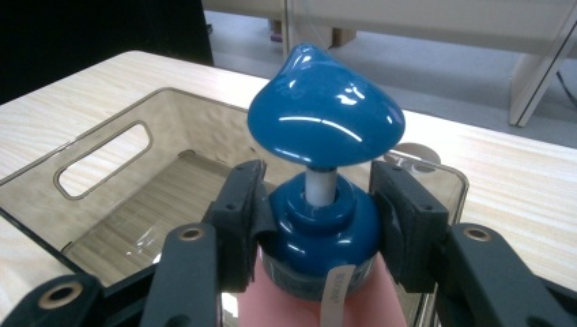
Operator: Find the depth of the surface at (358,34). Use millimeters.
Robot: The surface at (358,34) sits about 2275 millimeters away.
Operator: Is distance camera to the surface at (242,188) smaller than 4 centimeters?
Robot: No.
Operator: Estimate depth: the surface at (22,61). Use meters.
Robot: I'd estimate 0.873 meters.
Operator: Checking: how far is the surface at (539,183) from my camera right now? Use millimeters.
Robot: Its depth is about 268 millimeters.
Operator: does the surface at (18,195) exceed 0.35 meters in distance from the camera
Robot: No.
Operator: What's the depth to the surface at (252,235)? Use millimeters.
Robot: Roughly 74 millimeters from the viewpoint.
